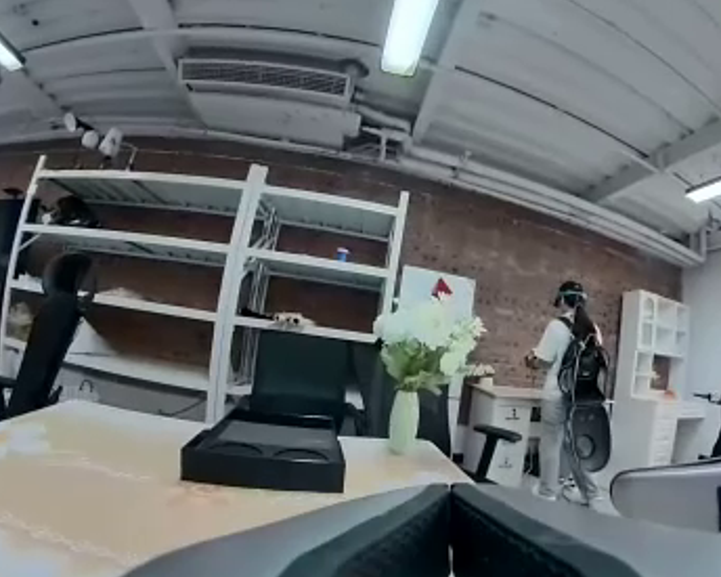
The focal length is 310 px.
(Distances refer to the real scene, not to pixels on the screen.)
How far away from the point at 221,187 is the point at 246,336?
1046 mm

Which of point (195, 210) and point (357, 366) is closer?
point (357, 366)

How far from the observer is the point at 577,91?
170.2 centimetres

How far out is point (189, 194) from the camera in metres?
2.296

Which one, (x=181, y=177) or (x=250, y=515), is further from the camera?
(x=181, y=177)

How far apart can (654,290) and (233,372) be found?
4470mm

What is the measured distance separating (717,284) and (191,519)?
4.812 m

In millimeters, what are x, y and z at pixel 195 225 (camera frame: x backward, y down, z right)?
(-2636, -532, -1371)

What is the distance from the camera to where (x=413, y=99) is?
2.343 m

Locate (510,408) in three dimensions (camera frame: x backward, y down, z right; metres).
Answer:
(-1.982, 0.859, 1.053)

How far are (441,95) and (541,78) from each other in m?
0.745

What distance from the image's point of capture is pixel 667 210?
2.424 m

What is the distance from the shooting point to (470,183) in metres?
2.607

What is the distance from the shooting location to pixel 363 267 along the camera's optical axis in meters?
1.998

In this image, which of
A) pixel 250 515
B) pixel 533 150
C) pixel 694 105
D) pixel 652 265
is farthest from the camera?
pixel 652 265

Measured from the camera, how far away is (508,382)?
2.576m

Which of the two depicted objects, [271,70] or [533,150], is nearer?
[271,70]

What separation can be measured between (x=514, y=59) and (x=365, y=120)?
1.179m

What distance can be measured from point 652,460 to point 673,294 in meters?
2.237

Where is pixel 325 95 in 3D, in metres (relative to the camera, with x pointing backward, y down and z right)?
(-2.113, -1.328, -0.285)

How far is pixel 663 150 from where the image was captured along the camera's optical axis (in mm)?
1760

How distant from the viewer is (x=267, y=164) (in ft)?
9.010

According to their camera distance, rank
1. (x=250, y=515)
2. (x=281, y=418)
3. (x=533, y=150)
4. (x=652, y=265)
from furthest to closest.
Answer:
(x=652, y=265) > (x=533, y=150) > (x=281, y=418) > (x=250, y=515)
